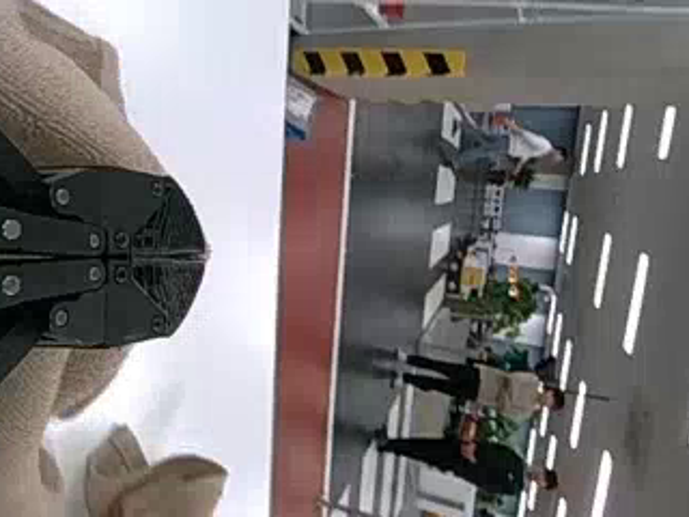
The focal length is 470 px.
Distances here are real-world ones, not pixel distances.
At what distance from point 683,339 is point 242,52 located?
4.915 m

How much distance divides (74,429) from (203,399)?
0.501 feet

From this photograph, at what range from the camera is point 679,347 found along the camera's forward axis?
417.3cm

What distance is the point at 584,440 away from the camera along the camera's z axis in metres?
7.429

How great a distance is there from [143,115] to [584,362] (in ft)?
30.691

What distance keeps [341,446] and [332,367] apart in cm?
86.8

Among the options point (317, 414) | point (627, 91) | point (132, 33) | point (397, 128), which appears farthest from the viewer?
point (397, 128)

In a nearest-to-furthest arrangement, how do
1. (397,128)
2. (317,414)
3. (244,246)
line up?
(244,246)
(317,414)
(397,128)

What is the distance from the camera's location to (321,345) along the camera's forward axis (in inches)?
120.13

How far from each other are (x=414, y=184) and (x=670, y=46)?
11.961ft

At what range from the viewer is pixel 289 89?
6.614 ft

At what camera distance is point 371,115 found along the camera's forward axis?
347.0cm

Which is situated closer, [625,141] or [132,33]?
[132,33]

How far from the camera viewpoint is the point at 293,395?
271.4 cm

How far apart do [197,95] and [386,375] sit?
16.086ft

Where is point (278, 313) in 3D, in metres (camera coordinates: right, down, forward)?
(-0.333, 0.281, 2.399)

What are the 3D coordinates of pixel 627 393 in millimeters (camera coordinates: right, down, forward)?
(3454, 1644, 5538)

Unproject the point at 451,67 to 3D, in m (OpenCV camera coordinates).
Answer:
(0.448, -0.799, 1.932)

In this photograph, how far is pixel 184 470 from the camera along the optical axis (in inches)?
13.96

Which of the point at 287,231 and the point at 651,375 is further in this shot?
the point at 651,375

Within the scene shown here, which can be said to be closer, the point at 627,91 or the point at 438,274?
the point at 627,91

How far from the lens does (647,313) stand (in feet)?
17.076

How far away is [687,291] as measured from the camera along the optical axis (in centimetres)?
415.8
